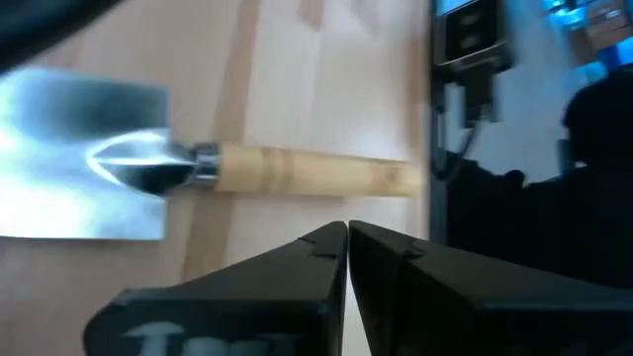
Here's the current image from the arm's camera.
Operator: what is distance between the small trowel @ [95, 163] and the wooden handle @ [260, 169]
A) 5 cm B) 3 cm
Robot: A
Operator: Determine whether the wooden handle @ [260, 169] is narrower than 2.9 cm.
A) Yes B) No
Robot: A
